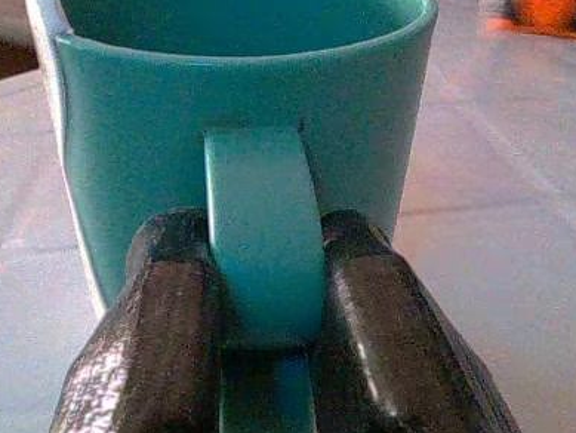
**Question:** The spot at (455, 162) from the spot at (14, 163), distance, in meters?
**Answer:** 0.200 metres

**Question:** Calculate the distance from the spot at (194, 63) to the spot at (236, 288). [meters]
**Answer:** 0.035 metres

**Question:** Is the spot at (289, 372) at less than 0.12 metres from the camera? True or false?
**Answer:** true

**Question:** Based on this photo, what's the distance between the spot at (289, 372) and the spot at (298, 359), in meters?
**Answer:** 0.002 metres

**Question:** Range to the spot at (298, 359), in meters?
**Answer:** 0.082 metres

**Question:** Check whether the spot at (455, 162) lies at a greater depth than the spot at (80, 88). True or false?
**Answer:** true

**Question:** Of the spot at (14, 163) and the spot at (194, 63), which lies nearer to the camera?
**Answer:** the spot at (194, 63)

